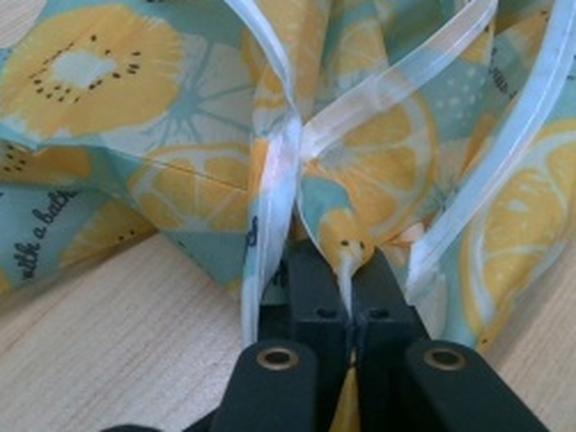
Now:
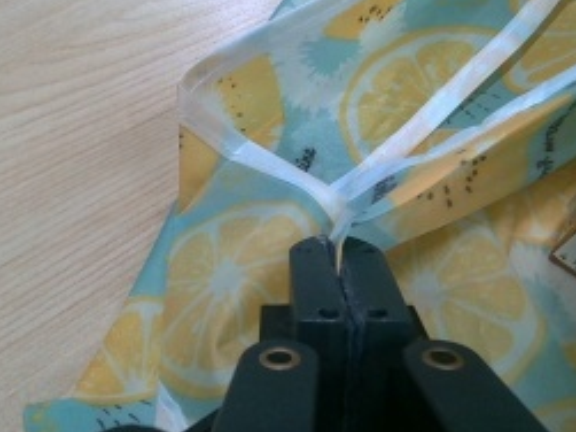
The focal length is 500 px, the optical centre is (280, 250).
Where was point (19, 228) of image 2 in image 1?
out of view
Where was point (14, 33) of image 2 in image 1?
out of view
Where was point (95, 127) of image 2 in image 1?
out of view
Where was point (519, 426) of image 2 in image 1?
on the gripper
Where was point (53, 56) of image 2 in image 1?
out of view
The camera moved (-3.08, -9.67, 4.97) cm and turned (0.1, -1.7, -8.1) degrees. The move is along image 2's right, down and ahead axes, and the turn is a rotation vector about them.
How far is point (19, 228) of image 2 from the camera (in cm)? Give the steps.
Same point in image 1: out of view, so can't triangulate
Estimated depth ≈ 13.9 cm
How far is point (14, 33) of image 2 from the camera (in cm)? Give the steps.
Same point in image 1: out of view, so can't triangulate
Estimated depth ≈ 17.3 cm
